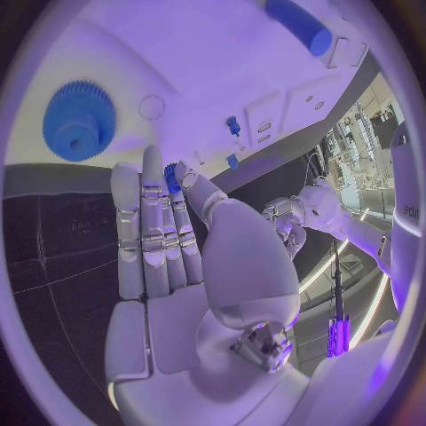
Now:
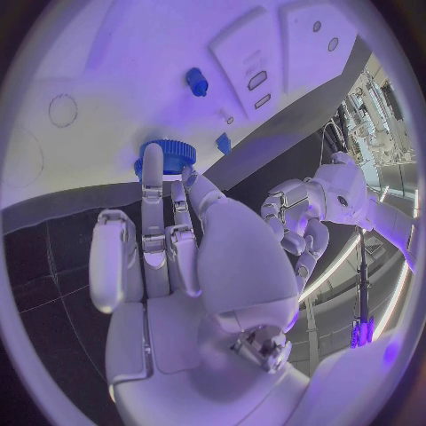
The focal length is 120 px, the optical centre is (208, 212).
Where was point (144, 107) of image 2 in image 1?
[198, 131]
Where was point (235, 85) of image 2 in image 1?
[251, 130]
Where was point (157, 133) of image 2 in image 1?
[196, 148]
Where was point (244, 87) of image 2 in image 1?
[256, 130]
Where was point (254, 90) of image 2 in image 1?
[261, 133]
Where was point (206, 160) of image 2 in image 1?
[215, 171]
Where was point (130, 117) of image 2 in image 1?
[188, 134]
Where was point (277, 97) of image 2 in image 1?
[273, 136]
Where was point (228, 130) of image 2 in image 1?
[237, 152]
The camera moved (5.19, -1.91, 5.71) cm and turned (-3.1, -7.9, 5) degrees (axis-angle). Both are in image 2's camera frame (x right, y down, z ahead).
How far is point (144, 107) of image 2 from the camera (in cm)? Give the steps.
In image 1: (198, 131)
Lens distortion: too large to triangulate
Depth by eye ≈ 7.6 cm
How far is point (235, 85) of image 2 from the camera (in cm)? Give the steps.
In image 1: (251, 130)
Lens distortion: too large to triangulate
Depth by eye ≈ 8.8 cm
